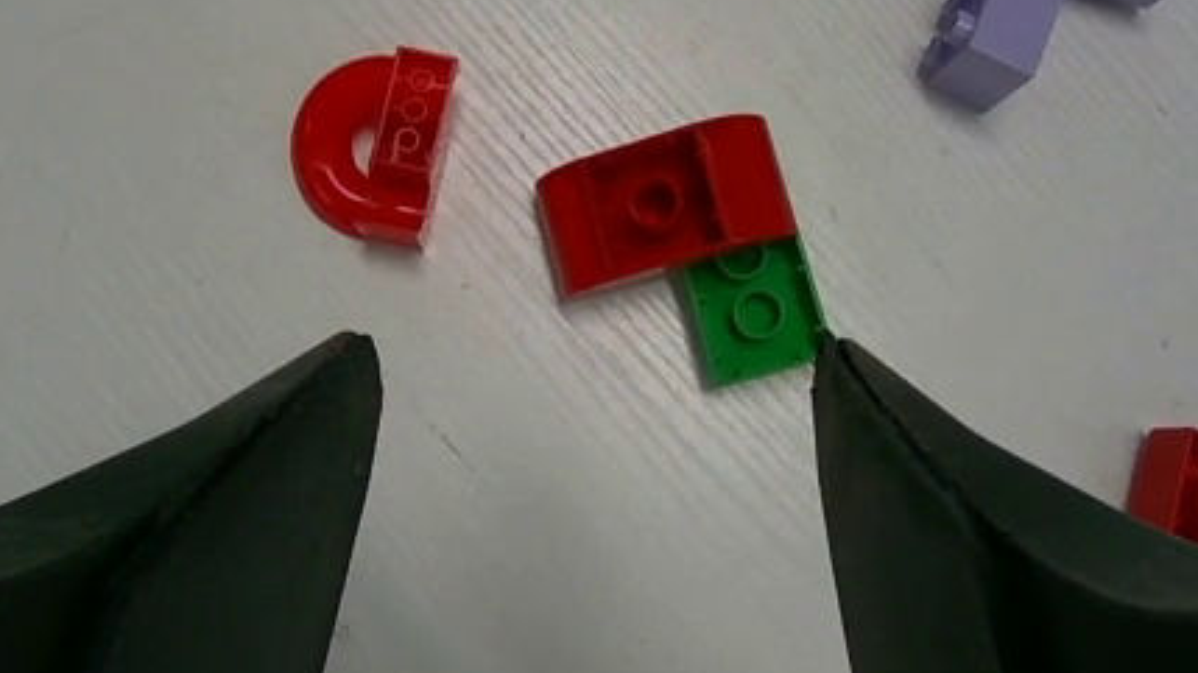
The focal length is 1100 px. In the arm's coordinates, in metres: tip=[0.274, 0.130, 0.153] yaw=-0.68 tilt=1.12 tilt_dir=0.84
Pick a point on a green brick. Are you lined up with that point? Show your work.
Green brick: pixel (755, 305)
Going straight down, the gripper lands at: (551, 424)
Offset right in the image ≈ 0.051 m
Offset up in the image ≈ 0.031 m
Image right, in the arm's axes = (cos(yaw), sin(yaw)) = (cos(-0.68), sin(-0.68)) = (0.778, -0.629)
Image up, in the arm's axes = (-sin(yaw), cos(yaw)) = (0.629, 0.778)
Move = offset right * image right + offset up * image up = 0.051 * (0.778, -0.629) + 0.031 * (0.629, 0.778) = (0.059, -0.008) m
Goal = tip + move = (0.274, 0.130) + (0.059, -0.008) = (0.333, 0.122) m
Length of the move = sqrt(0.059^2 + (-0.008)^2) = 0.060 m
Lined up (within 0.02 m)? 0.060 >= 0.02, so no
